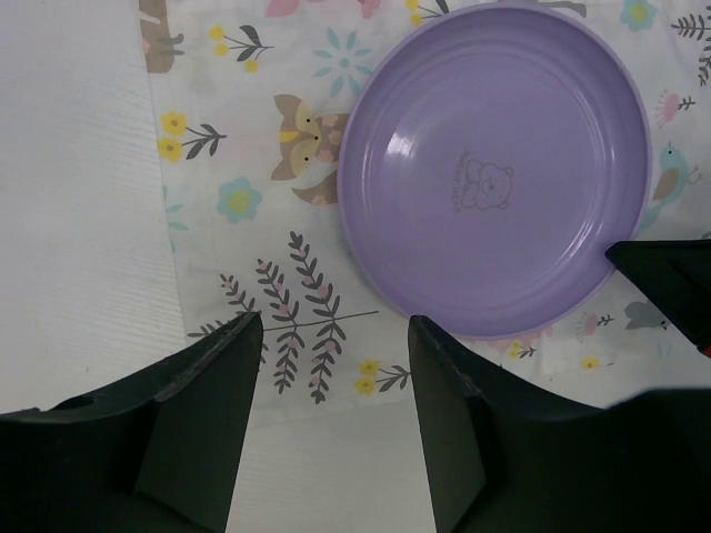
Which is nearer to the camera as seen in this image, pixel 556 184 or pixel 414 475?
pixel 556 184

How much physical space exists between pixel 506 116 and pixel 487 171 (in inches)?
1.43

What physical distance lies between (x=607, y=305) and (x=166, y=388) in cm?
32.3

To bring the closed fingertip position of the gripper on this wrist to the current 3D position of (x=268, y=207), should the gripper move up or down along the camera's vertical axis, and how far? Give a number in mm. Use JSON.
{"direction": "up", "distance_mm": 57}

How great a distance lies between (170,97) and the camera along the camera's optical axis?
245 millimetres

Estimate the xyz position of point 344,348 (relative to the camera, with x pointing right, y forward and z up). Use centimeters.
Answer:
(-0.3, 28.4, -4.9)

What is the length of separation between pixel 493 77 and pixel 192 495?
27.1cm

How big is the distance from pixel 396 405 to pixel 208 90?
23.2cm

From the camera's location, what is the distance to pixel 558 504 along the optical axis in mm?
52

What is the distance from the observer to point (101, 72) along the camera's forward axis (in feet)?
0.777

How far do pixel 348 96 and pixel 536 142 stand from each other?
12.4cm

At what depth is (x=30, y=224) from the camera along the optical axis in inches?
9.51

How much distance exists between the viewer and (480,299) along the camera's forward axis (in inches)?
11.51

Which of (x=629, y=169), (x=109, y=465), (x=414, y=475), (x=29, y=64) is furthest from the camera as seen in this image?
(x=414, y=475)

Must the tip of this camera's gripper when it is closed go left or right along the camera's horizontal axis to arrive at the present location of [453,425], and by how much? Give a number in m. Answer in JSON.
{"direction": "right", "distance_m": 0.027}

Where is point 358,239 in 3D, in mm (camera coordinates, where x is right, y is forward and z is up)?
(5, 262, 20)

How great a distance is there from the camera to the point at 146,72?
241mm

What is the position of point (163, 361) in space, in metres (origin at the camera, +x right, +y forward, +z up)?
(-0.042, 0.098, -0.020)

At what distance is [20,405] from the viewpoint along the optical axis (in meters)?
0.254

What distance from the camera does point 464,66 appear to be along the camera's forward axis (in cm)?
25.9

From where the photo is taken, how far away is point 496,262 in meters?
0.289

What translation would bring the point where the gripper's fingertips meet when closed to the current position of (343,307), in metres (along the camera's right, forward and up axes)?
(0.002, 0.130, -0.005)

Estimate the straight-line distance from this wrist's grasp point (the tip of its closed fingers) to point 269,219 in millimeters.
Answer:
132

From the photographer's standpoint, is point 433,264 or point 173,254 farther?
point 433,264

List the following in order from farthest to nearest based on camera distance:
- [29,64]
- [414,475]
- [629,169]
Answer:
[414,475], [629,169], [29,64]

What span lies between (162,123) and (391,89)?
0.133m

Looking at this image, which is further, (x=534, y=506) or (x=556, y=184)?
(x=556, y=184)
